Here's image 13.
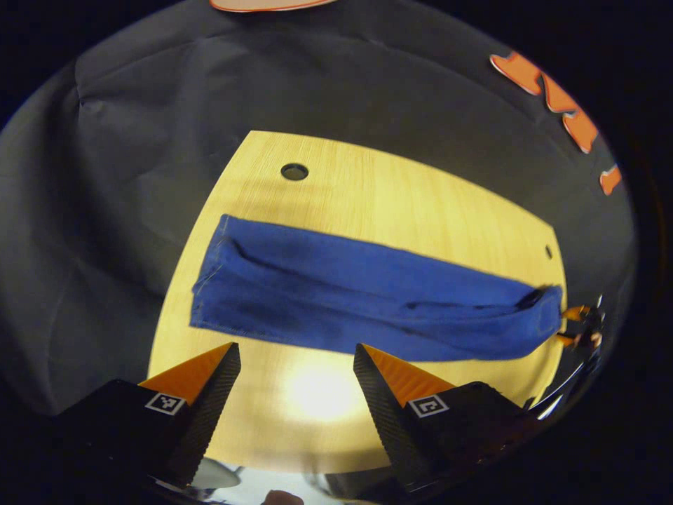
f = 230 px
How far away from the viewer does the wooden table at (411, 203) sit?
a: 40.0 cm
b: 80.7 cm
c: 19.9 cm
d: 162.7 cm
a

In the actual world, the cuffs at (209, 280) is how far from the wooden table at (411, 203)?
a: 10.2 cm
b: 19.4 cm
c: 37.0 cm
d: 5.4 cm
c

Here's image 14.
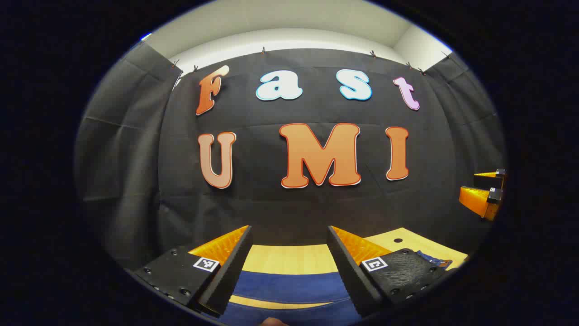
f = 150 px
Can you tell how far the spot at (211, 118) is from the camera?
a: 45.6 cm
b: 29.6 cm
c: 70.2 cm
c

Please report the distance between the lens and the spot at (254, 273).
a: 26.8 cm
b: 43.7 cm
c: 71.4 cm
b

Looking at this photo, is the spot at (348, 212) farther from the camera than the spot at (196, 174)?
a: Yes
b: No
b

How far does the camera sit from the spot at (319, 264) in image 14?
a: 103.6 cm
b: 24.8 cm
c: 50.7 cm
c

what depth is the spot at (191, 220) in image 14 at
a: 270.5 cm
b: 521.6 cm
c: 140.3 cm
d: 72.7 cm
d

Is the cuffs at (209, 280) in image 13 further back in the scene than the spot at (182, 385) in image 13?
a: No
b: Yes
b

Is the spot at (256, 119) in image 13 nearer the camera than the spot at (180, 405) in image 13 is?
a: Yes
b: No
b

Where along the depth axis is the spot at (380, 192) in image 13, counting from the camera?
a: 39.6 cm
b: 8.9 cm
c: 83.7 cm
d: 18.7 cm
a

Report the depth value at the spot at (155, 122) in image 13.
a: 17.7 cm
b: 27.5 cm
b

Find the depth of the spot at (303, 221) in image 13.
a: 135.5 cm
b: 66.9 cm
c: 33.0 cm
c

